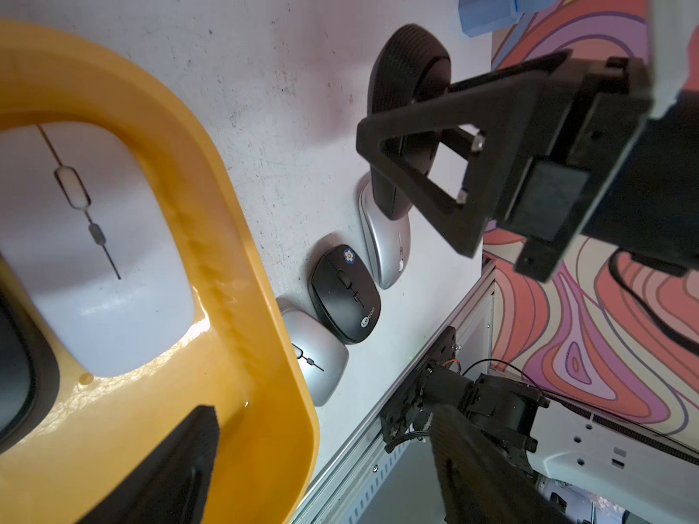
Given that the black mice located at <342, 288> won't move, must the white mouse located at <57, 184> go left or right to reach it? right
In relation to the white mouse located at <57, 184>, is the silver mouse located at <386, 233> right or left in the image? right
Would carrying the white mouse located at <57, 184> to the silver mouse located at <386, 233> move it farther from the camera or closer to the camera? farther
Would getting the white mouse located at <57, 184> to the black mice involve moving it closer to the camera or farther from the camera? farther
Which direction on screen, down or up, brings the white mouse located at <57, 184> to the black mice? down
